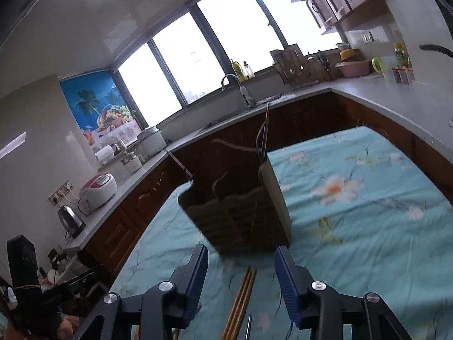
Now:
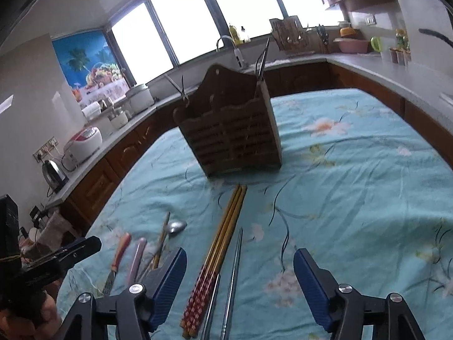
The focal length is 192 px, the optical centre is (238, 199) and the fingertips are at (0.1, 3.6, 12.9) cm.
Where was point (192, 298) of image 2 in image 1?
out of view
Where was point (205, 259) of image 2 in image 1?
out of view
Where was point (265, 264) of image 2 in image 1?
out of view
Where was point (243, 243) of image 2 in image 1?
[252, 330]
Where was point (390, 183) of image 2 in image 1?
[398, 260]
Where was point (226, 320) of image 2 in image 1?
out of view
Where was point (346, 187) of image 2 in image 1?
[352, 271]
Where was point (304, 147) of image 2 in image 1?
[313, 221]
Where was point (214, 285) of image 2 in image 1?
out of view
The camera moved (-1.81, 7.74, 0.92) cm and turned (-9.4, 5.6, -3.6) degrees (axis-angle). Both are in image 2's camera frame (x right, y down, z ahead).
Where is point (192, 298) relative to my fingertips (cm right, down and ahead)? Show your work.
Same point in image 1: out of view, so can't triangulate
Depth ≈ 16.8 cm
Right of the camera ≈ -4.5 cm
Down from the camera ≈ 9.7 cm
From the fingertips = (right, down, depth) − fingertips = (-4.5, 9.7, 16.8) − (0.1, 3.6, 12.9) = (-4.6, 6.1, 3.9) cm
Between the fingers? no
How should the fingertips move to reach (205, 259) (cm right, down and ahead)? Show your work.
Same point in image 1: out of view, so can't triangulate
Depth ≈ 20.0 cm
Right of the camera ≈ -3.5 cm
Down from the camera ≈ 6.6 cm
From the fingertips = (right, down, depth) − fingertips = (-3.5, 6.6, 20.0) − (0.1, 3.6, 12.9) = (-3.6, 3.0, 7.1) cm
Between the fingers? no
